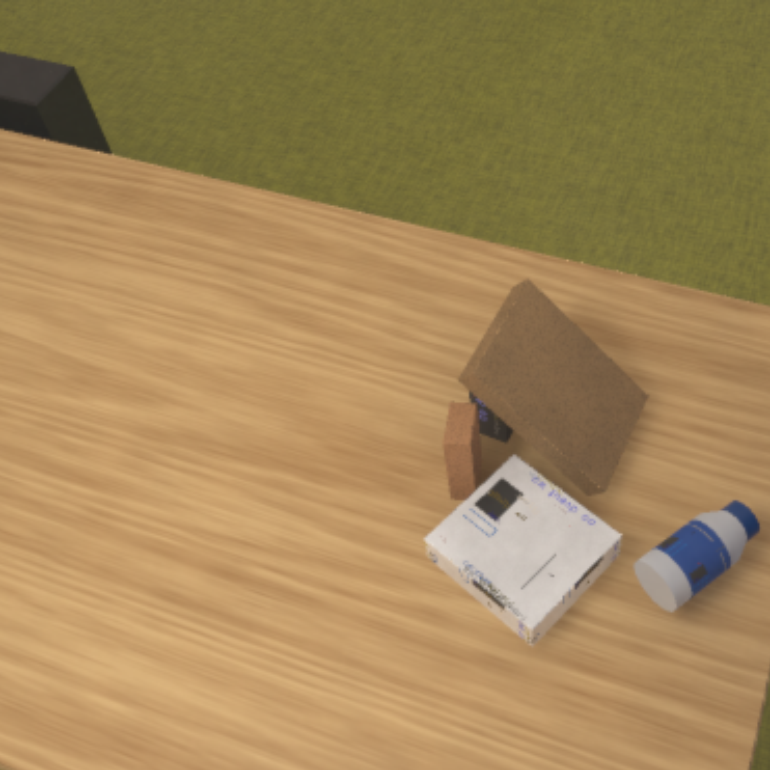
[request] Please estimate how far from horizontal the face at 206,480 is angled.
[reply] 0 degrees.
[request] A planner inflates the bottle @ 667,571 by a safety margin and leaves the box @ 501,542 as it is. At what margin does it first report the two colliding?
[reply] 0.7 in.
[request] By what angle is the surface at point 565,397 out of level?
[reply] 42 degrees.
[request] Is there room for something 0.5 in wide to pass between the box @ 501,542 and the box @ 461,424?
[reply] No.
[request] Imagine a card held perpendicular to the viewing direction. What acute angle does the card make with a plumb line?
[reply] 52 degrees.
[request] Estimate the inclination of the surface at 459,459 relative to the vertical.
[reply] 0 degrees.
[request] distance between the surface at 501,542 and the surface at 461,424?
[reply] 3.6 in.
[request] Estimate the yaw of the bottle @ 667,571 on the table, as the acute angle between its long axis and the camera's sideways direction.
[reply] 34 degrees.
